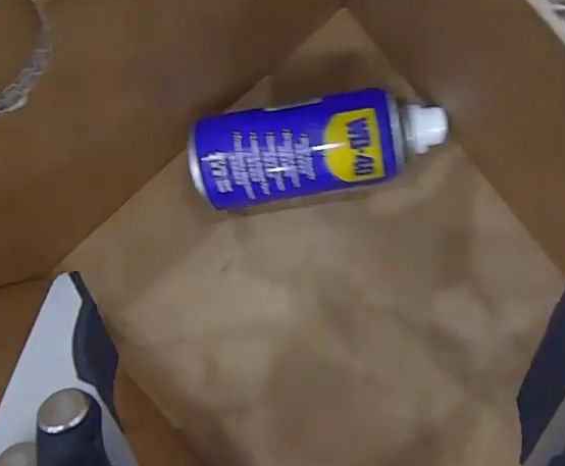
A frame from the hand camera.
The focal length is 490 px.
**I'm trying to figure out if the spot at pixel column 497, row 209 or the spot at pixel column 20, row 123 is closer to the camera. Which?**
The spot at pixel column 20, row 123

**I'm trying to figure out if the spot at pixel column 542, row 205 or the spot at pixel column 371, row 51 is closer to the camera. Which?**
The spot at pixel column 542, row 205

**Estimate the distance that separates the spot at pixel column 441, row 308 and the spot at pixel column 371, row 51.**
Approx. 13.9 centimeters

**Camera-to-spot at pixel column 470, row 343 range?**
Approx. 25.1 centimeters

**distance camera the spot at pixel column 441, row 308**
Approx. 25.3 centimeters

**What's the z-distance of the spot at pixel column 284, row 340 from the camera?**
Approx. 27.2 centimeters

